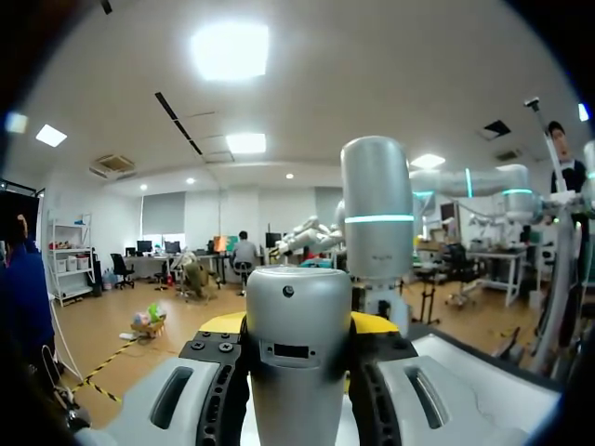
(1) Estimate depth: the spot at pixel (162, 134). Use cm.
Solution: 203.6
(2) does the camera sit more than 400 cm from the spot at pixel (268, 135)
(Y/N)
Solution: N
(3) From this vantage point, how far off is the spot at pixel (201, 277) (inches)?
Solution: 119.7
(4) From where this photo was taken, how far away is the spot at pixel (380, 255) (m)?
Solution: 0.224
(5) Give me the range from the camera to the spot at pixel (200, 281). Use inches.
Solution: 119.7
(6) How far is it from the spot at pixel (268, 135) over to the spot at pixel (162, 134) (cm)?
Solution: 162.5
